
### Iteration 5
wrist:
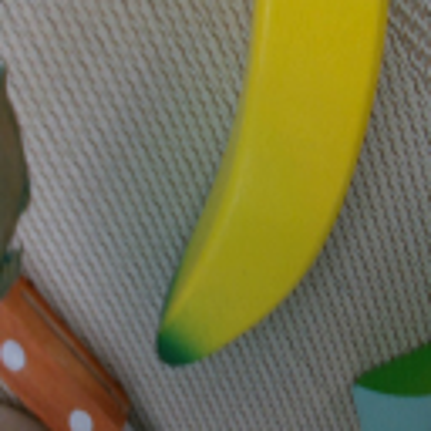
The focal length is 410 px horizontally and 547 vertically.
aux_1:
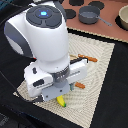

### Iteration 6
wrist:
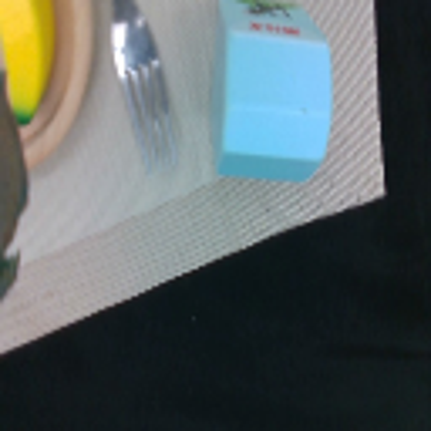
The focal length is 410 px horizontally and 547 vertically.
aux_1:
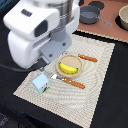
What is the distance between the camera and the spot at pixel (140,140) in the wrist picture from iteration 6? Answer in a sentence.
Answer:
The scene depth at the spot at pixel (140,140) in the wrist picture from iteration 6 is 280 mm.
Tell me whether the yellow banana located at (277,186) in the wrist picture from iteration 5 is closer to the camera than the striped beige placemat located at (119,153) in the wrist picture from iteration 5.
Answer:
Yes.
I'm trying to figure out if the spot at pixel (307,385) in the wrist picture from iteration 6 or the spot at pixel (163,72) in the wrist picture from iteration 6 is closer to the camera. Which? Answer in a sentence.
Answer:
When the spot at pixel (307,385) in the wrist picture from iteration 6 and the spot at pixel (163,72) in the wrist picture from iteration 6 are compared by distance to the camera, the closer is the spot at pixel (163,72) in the wrist picture from iteration 6.
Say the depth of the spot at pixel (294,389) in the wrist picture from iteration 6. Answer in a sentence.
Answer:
The camera is separated from the spot at pixel (294,389) in the wrist picture from iteration 6 by 342 mm.
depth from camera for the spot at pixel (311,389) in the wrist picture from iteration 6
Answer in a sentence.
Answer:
In camera coordinates, the spot at pixel (311,389) in the wrist picture from iteration 6 has a depth of 342 mm.
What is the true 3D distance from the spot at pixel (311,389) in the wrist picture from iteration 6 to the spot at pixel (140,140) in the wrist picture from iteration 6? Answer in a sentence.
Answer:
In the real scene, the spot at pixel (311,389) in the wrist picture from iteration 6 and the spot at pixel (140,140) in the wrist picture from iteration 6 are separated by 206 mm, point to point.
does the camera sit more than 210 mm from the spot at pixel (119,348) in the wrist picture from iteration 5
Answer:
No.
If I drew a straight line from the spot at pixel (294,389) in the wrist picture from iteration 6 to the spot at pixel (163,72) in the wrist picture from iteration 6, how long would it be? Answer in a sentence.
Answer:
A straight line from the spot at pixel (294,389) in the wrist picture from iteration 6 to the spot at pixel (163,72) in the wrist picture from iteration 6 would be 216 mm long.
